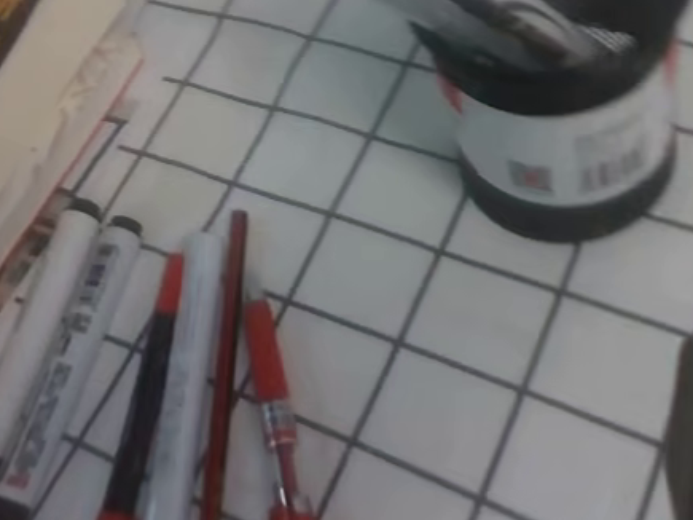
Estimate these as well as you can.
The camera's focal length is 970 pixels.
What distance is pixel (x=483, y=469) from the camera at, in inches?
11 in

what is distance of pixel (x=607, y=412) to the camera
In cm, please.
29 cm

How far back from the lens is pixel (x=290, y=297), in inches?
13 in

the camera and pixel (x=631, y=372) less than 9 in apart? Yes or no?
no

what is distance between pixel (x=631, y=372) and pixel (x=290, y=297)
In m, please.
0.12 m

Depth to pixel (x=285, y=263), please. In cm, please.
34 cm

